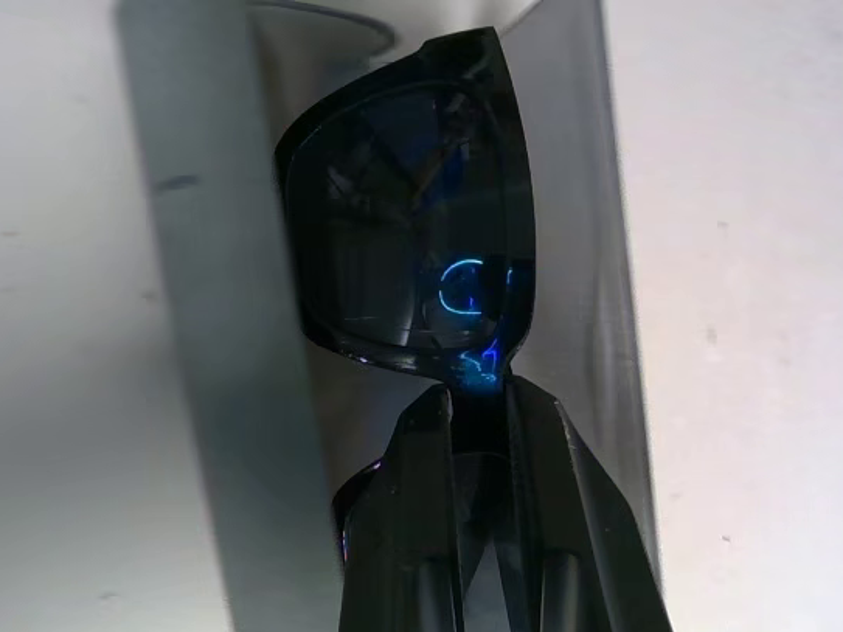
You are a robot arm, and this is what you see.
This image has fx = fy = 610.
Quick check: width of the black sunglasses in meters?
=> roughly 0.050 m
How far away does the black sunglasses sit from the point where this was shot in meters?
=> roughly 0.122 m
